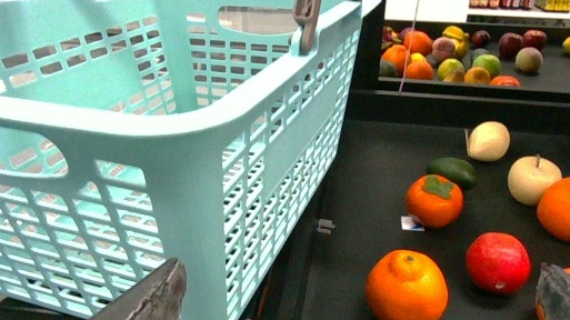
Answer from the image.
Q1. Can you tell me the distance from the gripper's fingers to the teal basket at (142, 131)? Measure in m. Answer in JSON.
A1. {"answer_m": 0.115}

